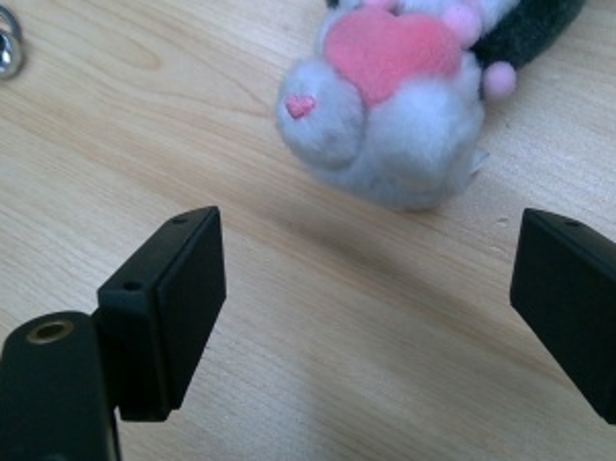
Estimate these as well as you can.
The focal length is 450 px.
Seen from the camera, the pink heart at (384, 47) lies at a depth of 99 mm.
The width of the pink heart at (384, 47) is 27 mm.
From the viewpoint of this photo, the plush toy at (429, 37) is 100 mm away.
